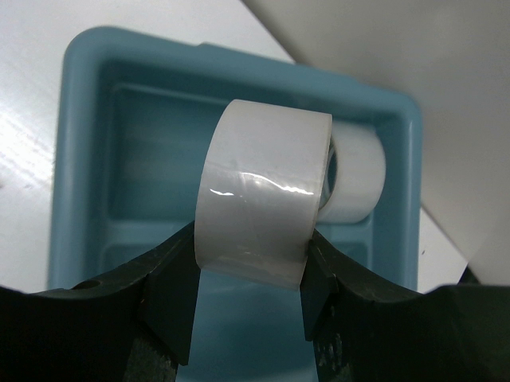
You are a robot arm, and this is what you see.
Give an estimate of the overall length of the tape roll at pixel [260, 183]. In centimeters, please. 7.7 cm
Quick check: width of the tape roll at pixel [260, 183]? In centimeters, please. 4.6 cm
